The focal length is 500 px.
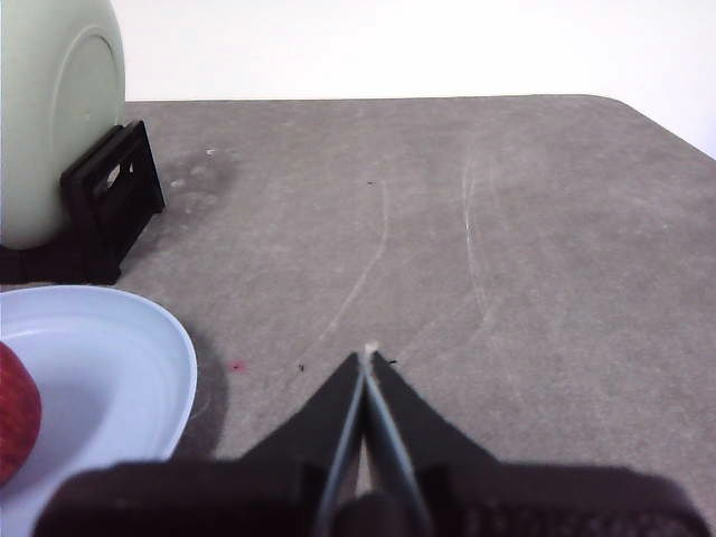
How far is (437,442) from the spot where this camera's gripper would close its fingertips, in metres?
0.051

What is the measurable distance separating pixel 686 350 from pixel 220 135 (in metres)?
0.510

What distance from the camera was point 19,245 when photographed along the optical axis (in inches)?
12.85

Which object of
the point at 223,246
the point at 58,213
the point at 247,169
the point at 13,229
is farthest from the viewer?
the point at 247,169

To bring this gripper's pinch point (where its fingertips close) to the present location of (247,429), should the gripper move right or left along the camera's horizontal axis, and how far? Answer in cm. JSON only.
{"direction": "left", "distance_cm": 6.0}

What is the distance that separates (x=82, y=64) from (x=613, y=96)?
0.672 meters

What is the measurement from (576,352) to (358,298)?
14.0cm

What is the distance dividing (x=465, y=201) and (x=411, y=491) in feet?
1.329

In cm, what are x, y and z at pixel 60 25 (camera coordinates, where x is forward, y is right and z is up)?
(28.6, -17.3, 13.7)

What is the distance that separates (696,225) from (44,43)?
485 millimetres

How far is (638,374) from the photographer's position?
289 millimetres

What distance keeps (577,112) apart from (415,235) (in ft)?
1.313

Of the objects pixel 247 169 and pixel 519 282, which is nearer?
pixel 519 282

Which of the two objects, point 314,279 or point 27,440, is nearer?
point 27,440

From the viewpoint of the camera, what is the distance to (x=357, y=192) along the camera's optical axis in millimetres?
475

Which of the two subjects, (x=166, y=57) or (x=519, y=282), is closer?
(x=519, y=282)

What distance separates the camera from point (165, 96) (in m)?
0.705

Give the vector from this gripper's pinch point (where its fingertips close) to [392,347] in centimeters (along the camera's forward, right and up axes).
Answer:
(17.1, 1.5, -2.3)

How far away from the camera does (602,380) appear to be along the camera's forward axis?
28.3 cm

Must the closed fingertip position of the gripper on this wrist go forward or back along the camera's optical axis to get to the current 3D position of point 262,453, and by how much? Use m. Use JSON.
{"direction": "back", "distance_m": 0.054}

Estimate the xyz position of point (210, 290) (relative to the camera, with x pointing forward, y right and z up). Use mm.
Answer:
(350, -108, -16)

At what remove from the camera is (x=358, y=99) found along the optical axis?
0.720m

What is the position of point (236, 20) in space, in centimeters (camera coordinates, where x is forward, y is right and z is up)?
(65.2, -16.8, 31.7)

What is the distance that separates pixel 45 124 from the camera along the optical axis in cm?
29.0

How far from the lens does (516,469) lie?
5.7 centimetres

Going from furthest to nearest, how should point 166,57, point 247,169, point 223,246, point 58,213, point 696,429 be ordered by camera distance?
point 166,57 → point 247,169 → point 223,246 → point 58,213 → point 696,429

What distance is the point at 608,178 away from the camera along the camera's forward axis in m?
0.502
